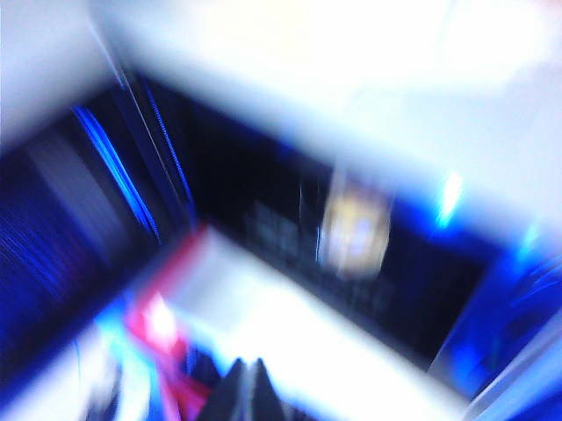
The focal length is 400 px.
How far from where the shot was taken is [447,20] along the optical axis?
0.22 meters

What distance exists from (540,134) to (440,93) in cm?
4.8

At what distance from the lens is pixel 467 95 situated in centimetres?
19.3

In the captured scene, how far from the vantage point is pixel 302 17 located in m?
0.23

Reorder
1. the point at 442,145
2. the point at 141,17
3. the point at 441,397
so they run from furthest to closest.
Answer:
the point at 441,397 > the point at 141,17 > the point at 442,145

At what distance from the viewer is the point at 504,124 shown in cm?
18.3

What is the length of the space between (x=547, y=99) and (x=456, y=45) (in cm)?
5.3

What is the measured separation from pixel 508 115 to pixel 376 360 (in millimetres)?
269

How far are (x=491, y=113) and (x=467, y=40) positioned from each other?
5.1cm

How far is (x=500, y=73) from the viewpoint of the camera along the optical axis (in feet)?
0.65

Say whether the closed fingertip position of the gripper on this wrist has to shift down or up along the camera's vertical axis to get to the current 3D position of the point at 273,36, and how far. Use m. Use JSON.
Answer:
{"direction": "up", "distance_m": 0.135}

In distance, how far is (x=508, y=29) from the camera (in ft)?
0.70

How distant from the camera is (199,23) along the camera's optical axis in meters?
0.24

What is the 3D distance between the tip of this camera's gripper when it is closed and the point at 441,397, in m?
0.33

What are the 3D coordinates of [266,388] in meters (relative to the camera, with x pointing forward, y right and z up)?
(0.083, -0.004, -0.037)

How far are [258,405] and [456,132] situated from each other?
0.15m

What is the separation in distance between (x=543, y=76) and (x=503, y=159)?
5.7 cm

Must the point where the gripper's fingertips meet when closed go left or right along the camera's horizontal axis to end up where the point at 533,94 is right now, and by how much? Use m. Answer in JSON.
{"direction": "right", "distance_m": 0.126}

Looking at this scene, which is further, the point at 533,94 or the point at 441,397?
the point at 441,397

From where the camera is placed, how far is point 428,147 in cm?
18.1

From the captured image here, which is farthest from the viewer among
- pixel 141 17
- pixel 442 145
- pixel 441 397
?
pixel 441 397

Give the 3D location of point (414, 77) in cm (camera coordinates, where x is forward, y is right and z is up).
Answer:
(20.1, 6.4, 6.6)

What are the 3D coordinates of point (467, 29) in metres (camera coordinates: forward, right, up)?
(0.217, 0.098, 0.097)

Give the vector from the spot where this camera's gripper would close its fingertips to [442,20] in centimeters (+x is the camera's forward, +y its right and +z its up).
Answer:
(12.6, 9.5, 14.1)

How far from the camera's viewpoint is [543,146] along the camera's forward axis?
0.577 feet

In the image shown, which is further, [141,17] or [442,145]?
[141,17]
